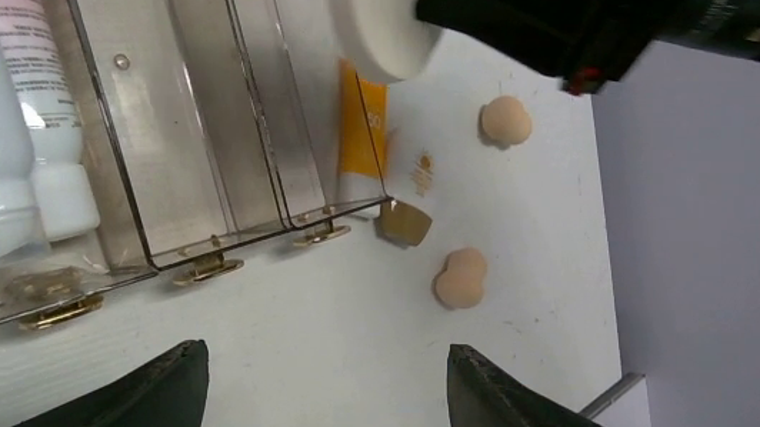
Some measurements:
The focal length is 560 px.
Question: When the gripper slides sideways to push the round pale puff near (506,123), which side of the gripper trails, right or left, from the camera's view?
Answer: Left

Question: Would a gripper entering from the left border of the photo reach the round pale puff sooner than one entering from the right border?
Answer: No

